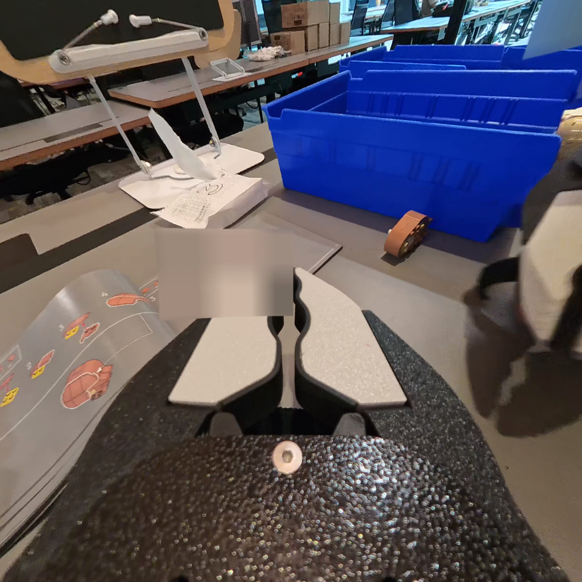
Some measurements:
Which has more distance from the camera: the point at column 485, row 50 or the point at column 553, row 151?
point at column 485, row 50

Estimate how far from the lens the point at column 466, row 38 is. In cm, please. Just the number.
356.5

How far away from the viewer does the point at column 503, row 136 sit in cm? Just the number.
18.1

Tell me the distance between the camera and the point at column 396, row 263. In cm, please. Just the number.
24.5

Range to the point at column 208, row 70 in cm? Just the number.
171.8

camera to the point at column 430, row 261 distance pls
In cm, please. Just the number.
24.2

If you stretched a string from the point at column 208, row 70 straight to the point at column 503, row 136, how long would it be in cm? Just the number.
222.9

